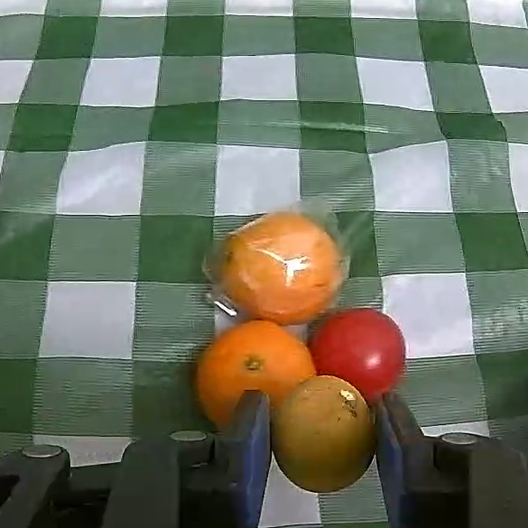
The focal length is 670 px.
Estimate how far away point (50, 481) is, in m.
0.084
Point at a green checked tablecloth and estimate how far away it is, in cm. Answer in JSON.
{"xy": [346, 50], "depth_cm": 30.6}
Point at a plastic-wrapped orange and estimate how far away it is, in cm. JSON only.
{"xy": [284, 268], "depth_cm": 21.3}
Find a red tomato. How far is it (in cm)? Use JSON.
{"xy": [359, 352], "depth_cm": 21.3}
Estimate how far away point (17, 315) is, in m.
0.219
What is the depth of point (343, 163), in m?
0.268
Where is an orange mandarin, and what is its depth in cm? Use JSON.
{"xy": [251, 370], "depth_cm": 19.9}
